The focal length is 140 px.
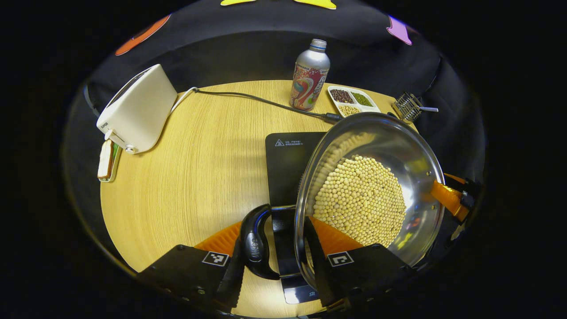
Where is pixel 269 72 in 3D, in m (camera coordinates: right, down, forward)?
(-0.042, -0.310, 0.350)

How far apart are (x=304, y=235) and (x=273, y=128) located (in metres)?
0.227

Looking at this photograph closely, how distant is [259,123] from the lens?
0.913 ft

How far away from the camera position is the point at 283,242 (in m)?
0.171

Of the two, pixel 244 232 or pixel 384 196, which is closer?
pixel 244 232

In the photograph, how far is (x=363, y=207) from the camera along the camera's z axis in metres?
0.161

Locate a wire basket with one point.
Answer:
(409, 106)

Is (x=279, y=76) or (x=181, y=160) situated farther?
(x=279, y=76)

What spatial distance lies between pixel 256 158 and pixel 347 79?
0.455 meters

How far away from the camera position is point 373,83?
0.397 metres

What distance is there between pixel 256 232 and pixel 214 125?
10.30 inches

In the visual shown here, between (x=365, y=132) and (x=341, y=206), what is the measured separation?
11.1 cm

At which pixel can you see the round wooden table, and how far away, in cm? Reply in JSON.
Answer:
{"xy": [200, 168], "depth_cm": 22.7}

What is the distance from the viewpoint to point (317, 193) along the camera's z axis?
0.168m

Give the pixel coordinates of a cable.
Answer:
[257, 98]

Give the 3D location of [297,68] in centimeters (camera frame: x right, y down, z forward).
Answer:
(2.8, -20.1, 21.3)

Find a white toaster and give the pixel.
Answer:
(137,108)

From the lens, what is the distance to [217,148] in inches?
9.71

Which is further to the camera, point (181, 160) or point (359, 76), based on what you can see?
point (359, 76)

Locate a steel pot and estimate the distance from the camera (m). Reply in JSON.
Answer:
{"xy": [398, 146], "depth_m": 0.166}

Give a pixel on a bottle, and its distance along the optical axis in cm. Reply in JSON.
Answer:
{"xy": [309, 75], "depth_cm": 21.3}

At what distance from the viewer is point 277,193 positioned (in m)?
0.203

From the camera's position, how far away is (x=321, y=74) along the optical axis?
0.682ft
